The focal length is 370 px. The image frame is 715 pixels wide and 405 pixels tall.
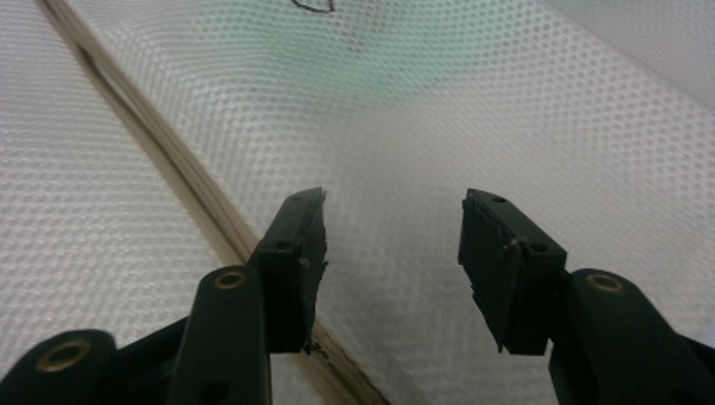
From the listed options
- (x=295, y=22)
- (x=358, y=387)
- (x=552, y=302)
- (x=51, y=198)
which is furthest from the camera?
(x=295, y=22)

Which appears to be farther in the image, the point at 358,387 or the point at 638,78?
the point at 638,78

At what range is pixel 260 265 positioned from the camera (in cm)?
7.1

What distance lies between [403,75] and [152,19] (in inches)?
4.66

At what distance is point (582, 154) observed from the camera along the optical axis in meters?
0.148

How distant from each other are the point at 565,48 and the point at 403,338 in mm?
137

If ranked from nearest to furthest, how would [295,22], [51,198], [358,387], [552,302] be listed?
[552,302]
[358,387]
[51,198]
[295,22]

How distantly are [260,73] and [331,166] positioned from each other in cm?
5.3

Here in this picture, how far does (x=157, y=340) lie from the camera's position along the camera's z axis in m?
0.063

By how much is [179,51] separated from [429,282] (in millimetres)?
142

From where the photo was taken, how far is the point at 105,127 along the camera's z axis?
0.490 ft

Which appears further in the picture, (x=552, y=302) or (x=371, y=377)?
(x=371, y=377)

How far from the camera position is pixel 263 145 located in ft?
0.454

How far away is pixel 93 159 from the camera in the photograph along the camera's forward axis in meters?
0.142

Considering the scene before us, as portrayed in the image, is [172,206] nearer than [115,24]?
Yes

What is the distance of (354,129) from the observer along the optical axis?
0.497 feet

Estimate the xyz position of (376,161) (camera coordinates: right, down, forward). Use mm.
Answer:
(8, -16, 146)

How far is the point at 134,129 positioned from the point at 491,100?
152 mm

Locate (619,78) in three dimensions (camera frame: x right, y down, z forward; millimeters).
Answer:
(107, -50, 149)

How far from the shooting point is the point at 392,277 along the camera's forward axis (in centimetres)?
12.5

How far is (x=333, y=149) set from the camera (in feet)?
0.474

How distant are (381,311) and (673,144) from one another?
0.131 meters

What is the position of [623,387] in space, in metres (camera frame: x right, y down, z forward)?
(0.035, 0.024, 0.047)
